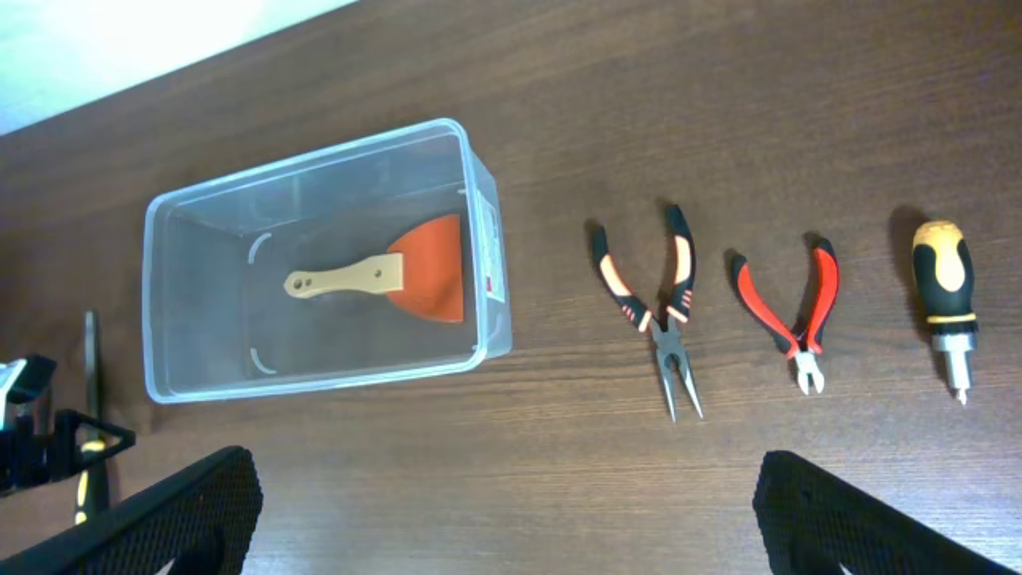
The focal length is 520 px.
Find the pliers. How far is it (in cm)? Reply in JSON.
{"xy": [673, 353], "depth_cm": 39.7}
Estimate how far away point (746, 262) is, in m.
0.388
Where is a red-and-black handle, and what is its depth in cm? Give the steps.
Pixel: (679, 309)
Opposite edges: (681, 210), (681, 320)
Apparent span = 320 − 210 = 110 px
Physical span ≈ 8.6 cm
Distance = focal length × physical span ÷ apparent span = 520 × 8.6 ÷ 110 = 40.7 cm
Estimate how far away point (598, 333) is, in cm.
42.5
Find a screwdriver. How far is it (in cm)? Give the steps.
Pixel: (942, 264)
Opposite edges: (931, 222), (970, 380)
Apparent span = √((970 − 931)² + (380 − 222)²) = 163 px
Physical span ≈ 10.7 cm
Distance = focal length × physical span ÷ apparent span = 520 × 10.7 ÷ 163 = 34.1 cm
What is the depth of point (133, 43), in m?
0.572
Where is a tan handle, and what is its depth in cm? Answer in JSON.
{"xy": [374, 277], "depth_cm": 47.5}
